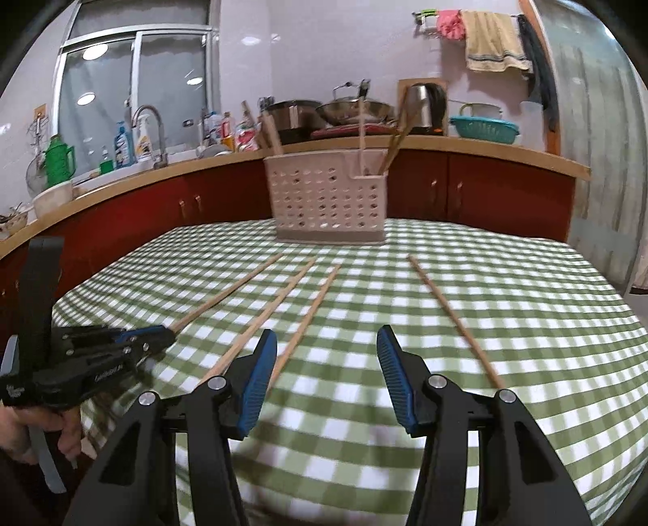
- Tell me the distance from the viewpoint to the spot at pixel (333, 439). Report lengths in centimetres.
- Approximately 12.2 cm.
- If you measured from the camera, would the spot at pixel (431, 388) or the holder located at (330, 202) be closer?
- The spot at pixel (431, 388).
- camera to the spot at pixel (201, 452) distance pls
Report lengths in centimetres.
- Approximately 4.7 cm.
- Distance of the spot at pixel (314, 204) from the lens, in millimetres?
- Approximately 366 mm.
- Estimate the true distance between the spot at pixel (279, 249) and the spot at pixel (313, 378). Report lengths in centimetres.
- Approximately 26.2 cm.
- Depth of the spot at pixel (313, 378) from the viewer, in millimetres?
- Approximately 166 mm.
